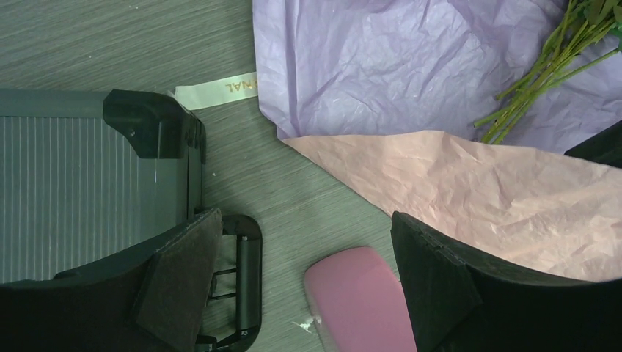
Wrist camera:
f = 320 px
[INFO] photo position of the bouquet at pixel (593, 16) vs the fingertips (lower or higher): higher
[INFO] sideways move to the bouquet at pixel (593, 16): 0.296 m right
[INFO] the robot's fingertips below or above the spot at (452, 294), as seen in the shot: above
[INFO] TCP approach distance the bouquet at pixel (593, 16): 0.253 m
